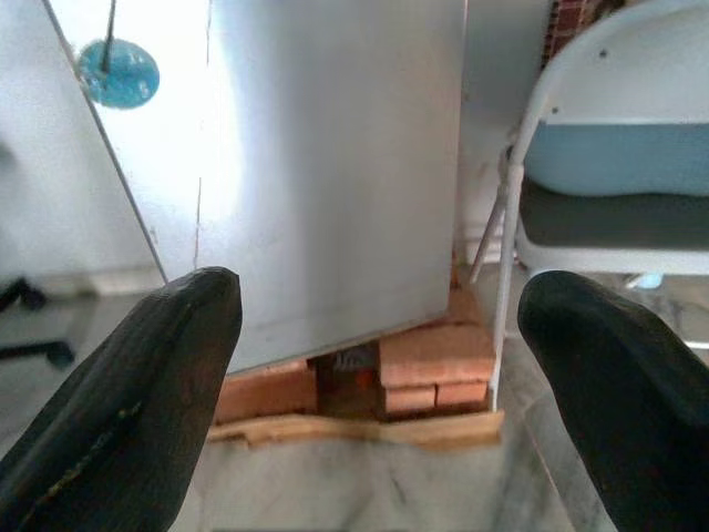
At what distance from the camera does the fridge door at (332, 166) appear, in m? around 0.611 m
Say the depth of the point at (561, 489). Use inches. around 31.2 in
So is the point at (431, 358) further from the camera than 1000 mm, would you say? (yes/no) no
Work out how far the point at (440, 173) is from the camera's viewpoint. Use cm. around 64.9 cm
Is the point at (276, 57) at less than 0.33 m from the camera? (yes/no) no
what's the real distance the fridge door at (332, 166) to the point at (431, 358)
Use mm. around 389 mm
